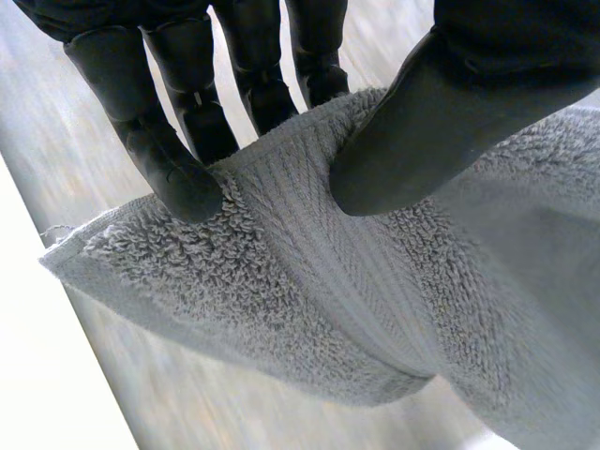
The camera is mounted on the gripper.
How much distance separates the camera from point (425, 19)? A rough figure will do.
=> 61 cm
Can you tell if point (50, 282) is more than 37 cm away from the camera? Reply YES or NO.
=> YES
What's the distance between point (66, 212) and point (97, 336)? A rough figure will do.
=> 20 cm
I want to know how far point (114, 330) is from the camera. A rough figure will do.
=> 53 cm
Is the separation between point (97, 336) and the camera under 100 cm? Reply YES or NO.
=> YES
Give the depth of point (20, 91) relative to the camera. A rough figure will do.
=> 60 cm
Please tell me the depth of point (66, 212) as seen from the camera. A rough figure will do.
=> 57 cm
